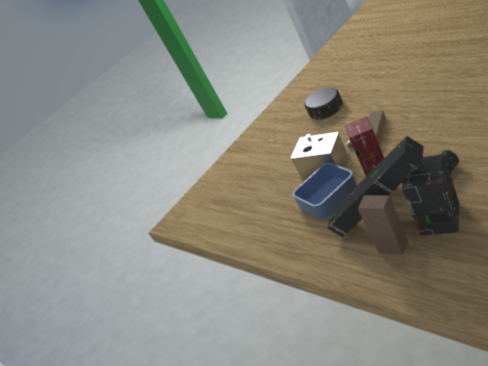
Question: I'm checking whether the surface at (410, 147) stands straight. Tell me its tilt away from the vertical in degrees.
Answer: 39

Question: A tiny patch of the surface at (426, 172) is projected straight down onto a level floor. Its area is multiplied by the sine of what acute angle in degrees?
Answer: 90

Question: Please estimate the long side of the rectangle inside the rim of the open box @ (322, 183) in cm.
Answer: 9.5

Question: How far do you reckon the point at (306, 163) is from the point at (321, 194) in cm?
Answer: 7.5

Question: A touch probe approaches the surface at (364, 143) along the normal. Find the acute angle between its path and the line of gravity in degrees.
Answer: 90

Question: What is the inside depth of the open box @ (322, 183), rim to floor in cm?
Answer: 3.2

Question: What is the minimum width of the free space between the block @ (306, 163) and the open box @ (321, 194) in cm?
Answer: 0.7

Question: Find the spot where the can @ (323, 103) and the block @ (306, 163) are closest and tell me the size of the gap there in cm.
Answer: 13.4

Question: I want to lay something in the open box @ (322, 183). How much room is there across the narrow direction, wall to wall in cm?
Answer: 7.5

